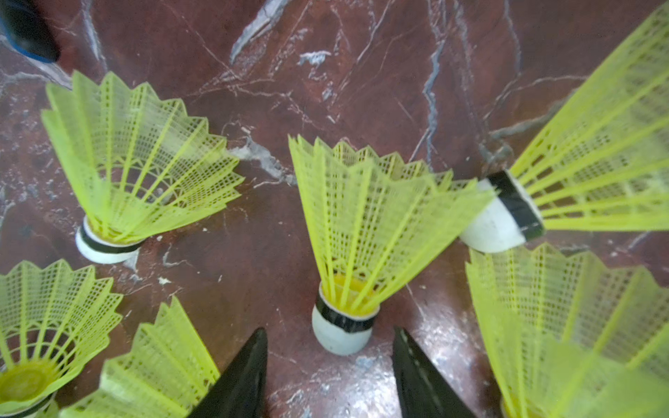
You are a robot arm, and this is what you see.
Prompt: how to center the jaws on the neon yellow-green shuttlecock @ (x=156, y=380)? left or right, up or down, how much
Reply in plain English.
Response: Translate 0.064m to the left and 0.005m down.

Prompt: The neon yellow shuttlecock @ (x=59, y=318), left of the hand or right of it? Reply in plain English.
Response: Confirmed: left.

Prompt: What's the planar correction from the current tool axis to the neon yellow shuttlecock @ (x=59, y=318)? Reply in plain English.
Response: It's 0.152m to the left and 0.024m down in the gripper's frame.

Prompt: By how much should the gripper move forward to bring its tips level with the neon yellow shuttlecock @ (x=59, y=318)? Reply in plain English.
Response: Roughly 0.028m.

